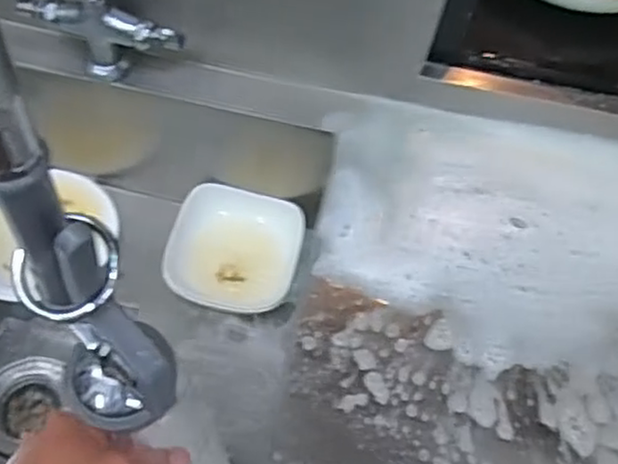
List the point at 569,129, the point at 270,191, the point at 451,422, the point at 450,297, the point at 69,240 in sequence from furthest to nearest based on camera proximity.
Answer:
the point at 270,191
the point at 569,129
the point at 450,297
the point at 451,422
the point at 69,240

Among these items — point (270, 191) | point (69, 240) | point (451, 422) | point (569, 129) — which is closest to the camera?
point (69, 240)

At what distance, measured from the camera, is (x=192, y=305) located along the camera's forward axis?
837 mm

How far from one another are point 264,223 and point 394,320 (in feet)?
0.84

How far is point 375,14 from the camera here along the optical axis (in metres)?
0.72

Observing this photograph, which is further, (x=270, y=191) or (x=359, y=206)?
(x=270, y=191)

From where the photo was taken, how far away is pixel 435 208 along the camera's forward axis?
708 millimetres

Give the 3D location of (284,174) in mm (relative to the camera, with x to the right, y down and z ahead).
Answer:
(-29, -69, 840)

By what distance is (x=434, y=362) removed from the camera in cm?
62.8

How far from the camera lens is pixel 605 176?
0.74 m

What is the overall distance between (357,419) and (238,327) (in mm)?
258

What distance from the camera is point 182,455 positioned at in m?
0.51

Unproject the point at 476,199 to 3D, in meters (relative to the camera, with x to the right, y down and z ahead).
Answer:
(0.167, -0.033, 0.715)

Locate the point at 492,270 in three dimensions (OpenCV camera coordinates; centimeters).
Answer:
(17.2, 3.5, 68.0)

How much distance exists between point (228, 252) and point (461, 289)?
30.1 cm

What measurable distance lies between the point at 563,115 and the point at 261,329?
40.3 centimetres

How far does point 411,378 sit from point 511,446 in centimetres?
9.3

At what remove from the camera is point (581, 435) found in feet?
1.99

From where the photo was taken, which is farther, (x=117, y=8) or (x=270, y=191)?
(x=270, y=191)

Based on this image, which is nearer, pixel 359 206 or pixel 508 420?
pixel 508 420

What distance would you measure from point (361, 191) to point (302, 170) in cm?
14.4

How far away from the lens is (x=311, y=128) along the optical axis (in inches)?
32.09

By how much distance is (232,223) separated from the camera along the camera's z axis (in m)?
0.84
